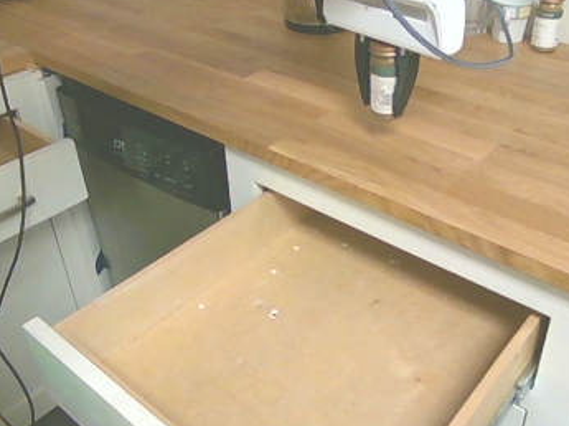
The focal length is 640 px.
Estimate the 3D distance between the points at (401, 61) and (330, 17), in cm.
11.9
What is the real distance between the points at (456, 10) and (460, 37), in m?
0.033
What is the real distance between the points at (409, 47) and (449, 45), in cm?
6.1
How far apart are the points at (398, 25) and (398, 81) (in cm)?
7.4
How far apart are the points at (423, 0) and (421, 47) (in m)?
0.055
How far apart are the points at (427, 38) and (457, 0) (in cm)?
5.2
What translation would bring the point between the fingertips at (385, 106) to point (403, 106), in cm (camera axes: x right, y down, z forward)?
2.1, 0.3, -2.4
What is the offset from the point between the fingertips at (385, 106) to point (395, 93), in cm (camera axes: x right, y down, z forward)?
0.9, -1.3, -3.7
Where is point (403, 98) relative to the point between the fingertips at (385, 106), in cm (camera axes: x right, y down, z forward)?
1.9, -0.7, -3.5
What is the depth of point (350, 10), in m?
0.809
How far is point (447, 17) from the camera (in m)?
0.706
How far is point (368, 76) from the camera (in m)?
0.838
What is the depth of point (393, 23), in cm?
76.6
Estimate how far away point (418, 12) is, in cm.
73.7
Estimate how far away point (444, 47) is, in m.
0.724
